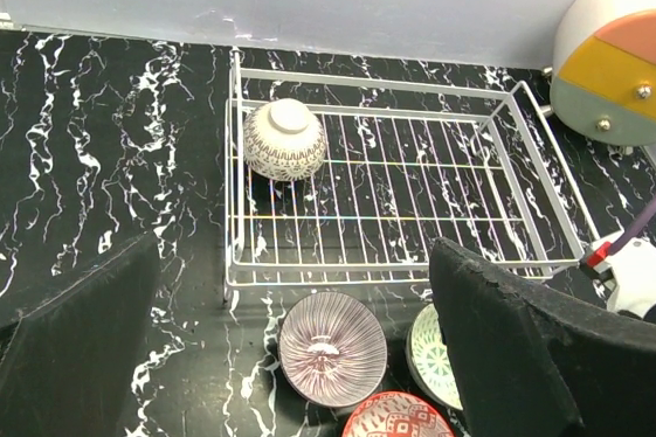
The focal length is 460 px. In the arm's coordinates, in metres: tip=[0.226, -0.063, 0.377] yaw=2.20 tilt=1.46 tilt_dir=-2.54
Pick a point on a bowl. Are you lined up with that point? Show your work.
Bowl: at (284, 136)
Spot straight below the gripper: (210, 411)
Error right in the image ≈ 0.047 m
Error up in the image ≈ 0.286 m
Image right, in the arm's axes = (cos(yaw), sin(yaw)) = (cos(2.20), sin(2.20)) = (-0.589, 0.808)
Image up, in the arm's axes = (-sin(yaw), cos(yaw)) = (-0.808, -0.589)
Move = error right * image right + error up * image up = 0.047 * (-0.589, 0.808) + 0.286 * (-0.808, -0.589) = (-0.259, -0.130) m
Goal = tip + move = (0.226, -0.063) + (-0.259, -0.130) = (-0.033, -0.193) m
Distance to move = sqrt((-0.259)^2 + (-0.130)^2) = 0.290 m
Lined up (within 0.02 m)? 0.290 >= 0.02, so no
